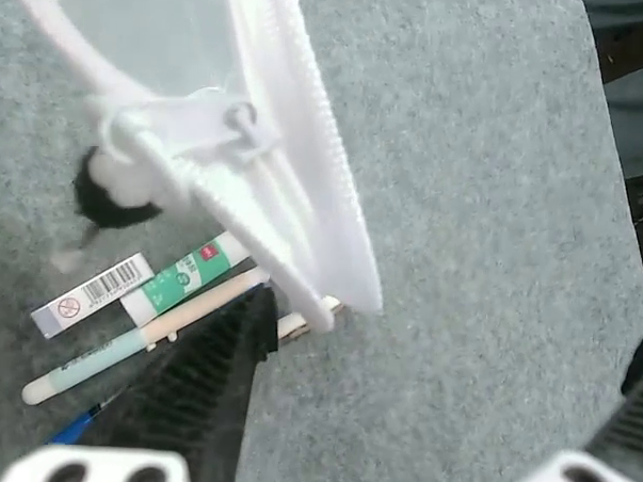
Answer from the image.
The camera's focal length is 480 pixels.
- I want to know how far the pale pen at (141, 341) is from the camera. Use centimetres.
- about 25.5 centimetres
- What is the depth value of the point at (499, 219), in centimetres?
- about 36.8 centimetres
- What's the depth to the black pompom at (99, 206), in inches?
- about 10.2 inches
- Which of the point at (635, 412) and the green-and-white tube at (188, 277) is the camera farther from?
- the green-and-white tube at (188, 277)
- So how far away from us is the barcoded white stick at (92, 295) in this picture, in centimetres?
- about 24.2 centimetres
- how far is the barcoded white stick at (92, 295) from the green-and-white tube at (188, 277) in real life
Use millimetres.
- about 48 millimetres
